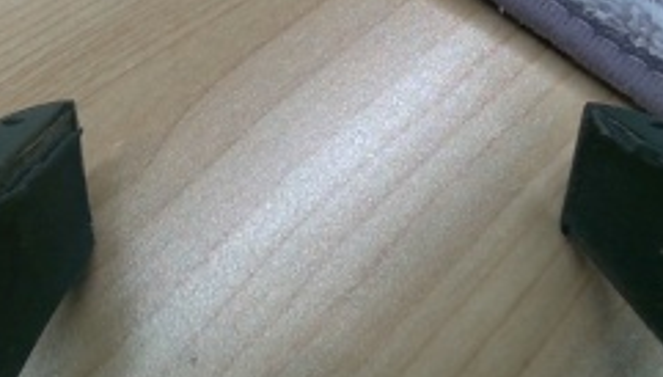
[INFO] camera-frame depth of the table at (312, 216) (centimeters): 11
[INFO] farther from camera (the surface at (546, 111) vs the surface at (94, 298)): surface at (546, 111)
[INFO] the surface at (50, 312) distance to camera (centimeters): 8
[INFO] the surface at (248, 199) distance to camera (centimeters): 11
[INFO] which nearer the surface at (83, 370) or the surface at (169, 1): surface at (83, 370)
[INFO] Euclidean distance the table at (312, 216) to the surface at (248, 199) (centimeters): 1
